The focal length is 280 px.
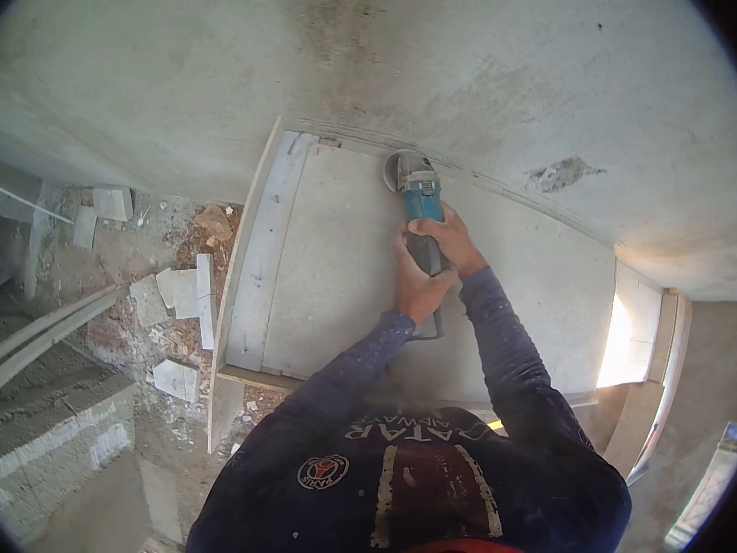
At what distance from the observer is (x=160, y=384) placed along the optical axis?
117.2 centimetres

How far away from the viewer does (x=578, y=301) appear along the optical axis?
0.598 metres

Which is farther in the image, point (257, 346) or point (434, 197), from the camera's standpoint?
point (257, 346)

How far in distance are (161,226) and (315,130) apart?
4.246 feet

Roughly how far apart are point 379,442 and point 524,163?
0.530 metres

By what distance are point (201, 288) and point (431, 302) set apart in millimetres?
1267

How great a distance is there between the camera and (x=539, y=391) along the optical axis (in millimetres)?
329

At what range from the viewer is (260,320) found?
488 mm

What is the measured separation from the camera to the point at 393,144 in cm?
51.1

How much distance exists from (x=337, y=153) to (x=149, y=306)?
132.7cm

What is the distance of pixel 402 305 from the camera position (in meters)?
0.421

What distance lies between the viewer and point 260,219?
0.494m

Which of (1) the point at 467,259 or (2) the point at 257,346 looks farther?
(2) the point at 257,346

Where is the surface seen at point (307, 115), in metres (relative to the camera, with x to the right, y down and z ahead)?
(-0.109, -0.298, 0.452)

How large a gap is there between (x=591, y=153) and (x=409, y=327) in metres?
0.439

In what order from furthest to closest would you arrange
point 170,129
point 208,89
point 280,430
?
1. point 170,129
2. point 208,89
3. point 280,430

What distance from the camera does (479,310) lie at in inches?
16.55

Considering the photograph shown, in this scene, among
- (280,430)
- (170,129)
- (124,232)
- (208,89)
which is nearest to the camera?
(280,430)

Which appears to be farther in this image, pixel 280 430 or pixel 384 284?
pixel 384 284

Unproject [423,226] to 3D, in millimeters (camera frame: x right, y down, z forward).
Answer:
(82, -74, 415)

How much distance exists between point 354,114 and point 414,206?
19.4 centimetres

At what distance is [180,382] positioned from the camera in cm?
119.3

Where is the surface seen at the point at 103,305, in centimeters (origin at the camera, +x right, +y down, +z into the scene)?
(-139.7, 16.5, 99.3)
